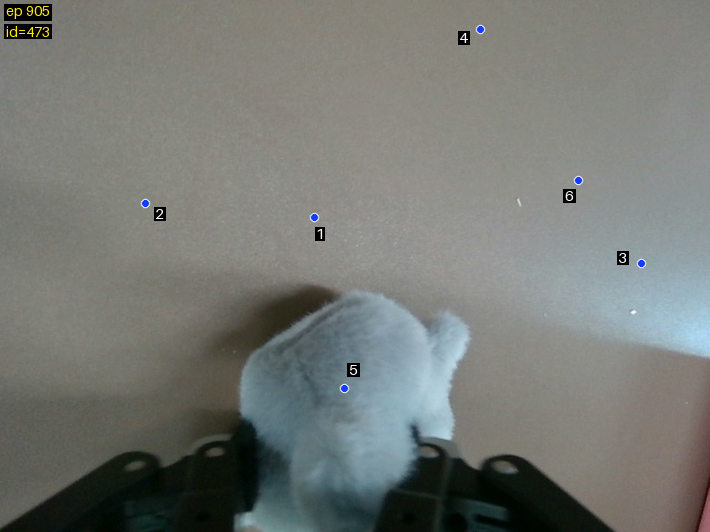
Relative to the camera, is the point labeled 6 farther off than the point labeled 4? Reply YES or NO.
YES
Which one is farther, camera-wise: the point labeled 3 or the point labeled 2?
the point labeled 3
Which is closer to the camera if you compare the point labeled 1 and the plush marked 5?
the plush marked 5
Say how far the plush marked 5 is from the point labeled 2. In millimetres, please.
approx. 90 mm
